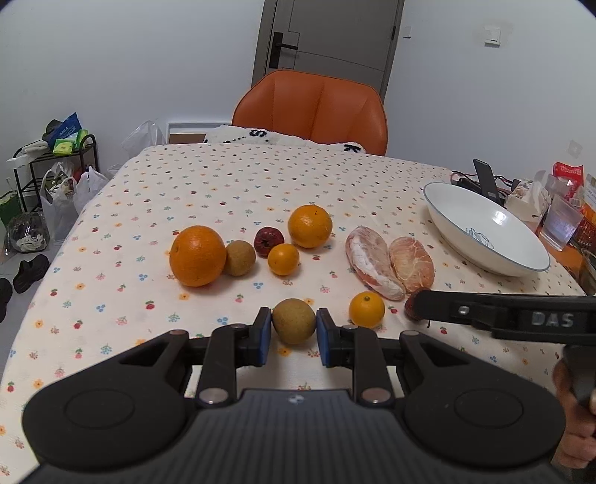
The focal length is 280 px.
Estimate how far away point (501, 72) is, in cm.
74.7
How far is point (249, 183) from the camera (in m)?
0.347
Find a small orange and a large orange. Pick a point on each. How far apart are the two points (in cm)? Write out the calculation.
Small orange: pixel (284, 257), depth ~ 20.6 cm
Large orange: pixel (197, 252), depth ~ 17.1 cm
Offset across the image ~ 5.5 cm
Depth offset = 20.6 - 17.1 = 3.5 cm
Total distance = sqrt(offset across the image**2 + depth offset**2) = sqrt(5.5**2 + 3.5**2) = 6.5 cm
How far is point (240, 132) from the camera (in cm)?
74.1
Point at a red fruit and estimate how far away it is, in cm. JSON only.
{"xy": [268, 237], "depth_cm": 22.1}
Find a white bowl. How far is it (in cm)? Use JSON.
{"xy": [489, 236], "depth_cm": 33.2}
